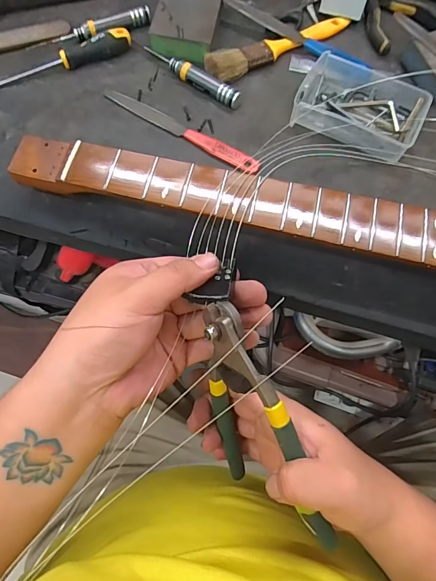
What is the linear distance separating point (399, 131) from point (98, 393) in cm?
38.3

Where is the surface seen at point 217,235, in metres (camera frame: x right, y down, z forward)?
(-0.001, -0.044, 0.303)

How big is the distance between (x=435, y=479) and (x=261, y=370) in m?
0.300

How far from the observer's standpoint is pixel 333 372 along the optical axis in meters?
0.679

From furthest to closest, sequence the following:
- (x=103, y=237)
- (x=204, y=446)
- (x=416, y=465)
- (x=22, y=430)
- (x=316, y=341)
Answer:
(x=316, y=341), (x=416, y=465), (x=103, y=237), (x=204, y=446), (x=22, y=430)

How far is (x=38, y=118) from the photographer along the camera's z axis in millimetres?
394

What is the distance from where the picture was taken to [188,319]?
0.290 m

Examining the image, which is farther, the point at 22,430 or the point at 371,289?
the point at 371,289

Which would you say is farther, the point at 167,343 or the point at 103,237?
the point at 103,237

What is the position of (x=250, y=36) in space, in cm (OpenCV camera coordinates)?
(3.8, -30.1, 45.0)

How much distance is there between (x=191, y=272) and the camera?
256 mm

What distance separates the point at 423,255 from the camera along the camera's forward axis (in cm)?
30.4

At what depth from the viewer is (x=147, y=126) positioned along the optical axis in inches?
15.61

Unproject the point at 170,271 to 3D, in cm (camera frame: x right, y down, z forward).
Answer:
(-3.1, -1.2, 24.9)

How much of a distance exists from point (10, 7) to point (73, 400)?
469mm

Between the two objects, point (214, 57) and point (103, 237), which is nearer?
point (103, 237)

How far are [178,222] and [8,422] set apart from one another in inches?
8.34

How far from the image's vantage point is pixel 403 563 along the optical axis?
0.269m

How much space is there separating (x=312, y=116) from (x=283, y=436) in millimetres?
320

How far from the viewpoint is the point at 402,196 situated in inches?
14.81

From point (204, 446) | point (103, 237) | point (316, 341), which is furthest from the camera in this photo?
point (316, 341)

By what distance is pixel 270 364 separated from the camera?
668 millimetres

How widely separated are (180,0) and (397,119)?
27.3 cm
